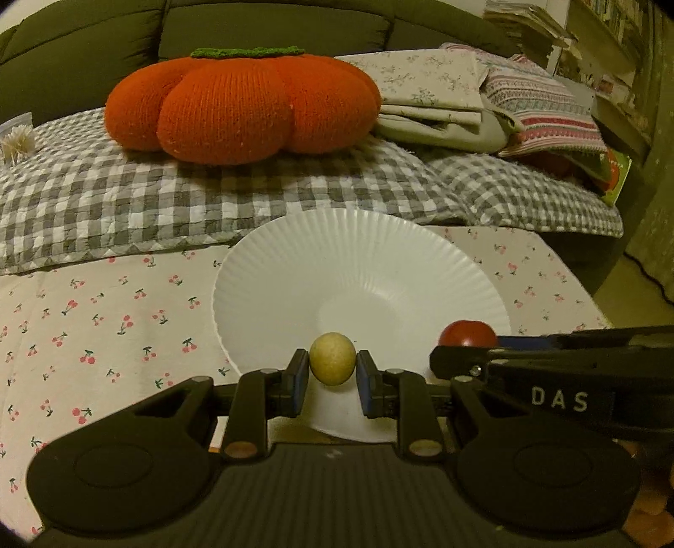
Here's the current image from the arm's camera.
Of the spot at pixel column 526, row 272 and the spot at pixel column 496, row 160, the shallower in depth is the spot at pixel column 526, row 272.
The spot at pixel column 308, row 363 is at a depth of 0.144 meters.
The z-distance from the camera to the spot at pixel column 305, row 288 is 0.245 meters.
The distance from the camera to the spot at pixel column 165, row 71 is 0.239 meters.
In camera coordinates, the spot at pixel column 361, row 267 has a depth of 0.272 meters.
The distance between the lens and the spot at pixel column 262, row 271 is 0.231 meters.
